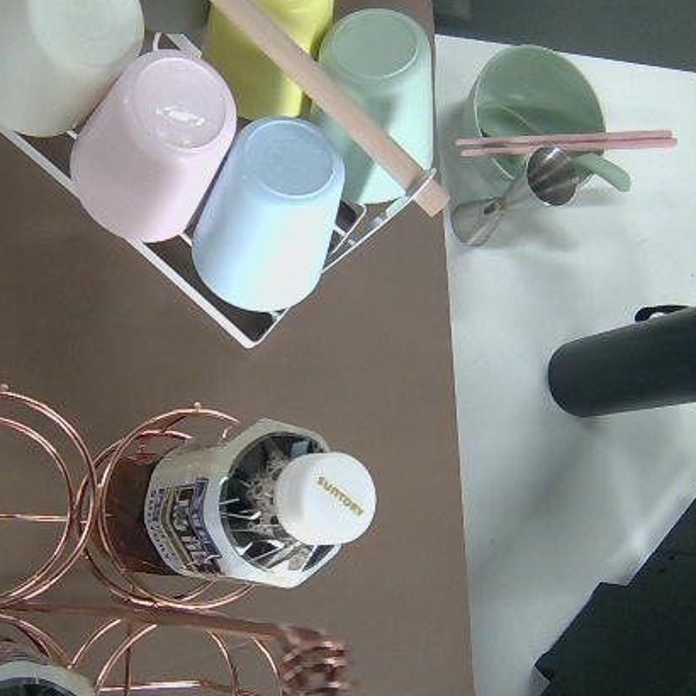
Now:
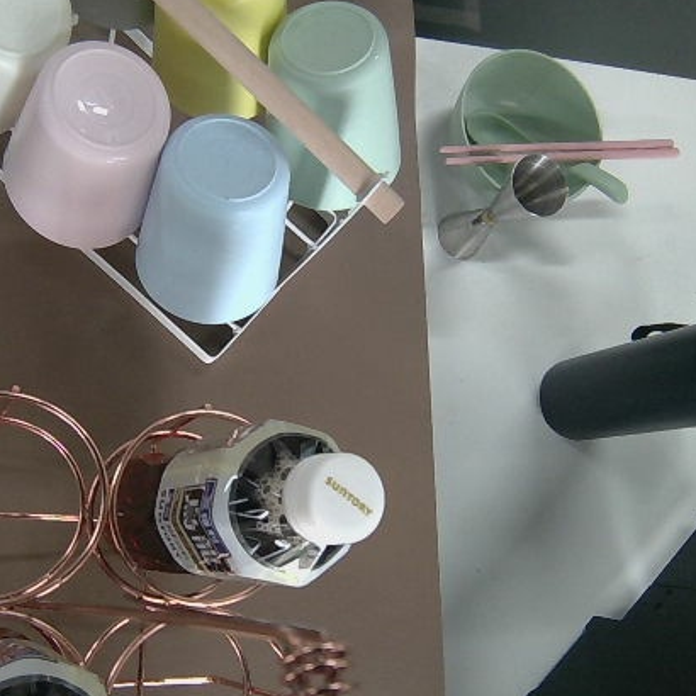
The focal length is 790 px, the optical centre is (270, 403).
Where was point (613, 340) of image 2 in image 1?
[617, 321]
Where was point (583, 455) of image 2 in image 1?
[588, 431]
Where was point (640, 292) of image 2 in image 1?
[640, 276]
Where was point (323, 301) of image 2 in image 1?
[353, 288]
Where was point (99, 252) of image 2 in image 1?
[150, 246]
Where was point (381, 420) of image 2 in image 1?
[409, 399]
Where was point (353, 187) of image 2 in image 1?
[404, 184]
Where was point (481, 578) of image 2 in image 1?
[496, 548]
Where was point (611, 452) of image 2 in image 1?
[615, 428]
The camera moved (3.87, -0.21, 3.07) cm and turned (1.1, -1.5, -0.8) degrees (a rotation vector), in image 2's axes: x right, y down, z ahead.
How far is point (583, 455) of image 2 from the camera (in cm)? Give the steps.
Same point in image 1: (588, 431)
Lens distortion: small
Corrected for the turn = (588, 431) rotated by (-1.1, 1.5, 0.8) degrees = (612, 451)
Parallax in x = 612 - 583 = 29 px
Pixels from centre = 612 - 270 = 342 px
Depth = (focal length * move right - pixels from centre * move ahead) / parallax = (790 * 3.87 - 342 * 3.07) / 29 = (3057.3 - 1049.94) / 29 = 2007.36 / 29 = 69.2 cm
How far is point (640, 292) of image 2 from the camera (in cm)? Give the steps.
Same point in image 1: (640, 276)
Lens distortion: small
Corrected for the turn = (640, 276) rotated by (-1.1, 1.5, 0.8) degrees = (666, 295)
Parallax in x = 666 - 640 = 26 px
Pixels from centre = 666 - 270 = 396 px
Depth = (focal length * move right - pixels from centre * move ahead) / parallax = (790 * 3.87 - 396 * 3.07) / 26 = (3057.3 - 1215.72) / 26 = 1841.58 / 26 = 70.8 cm
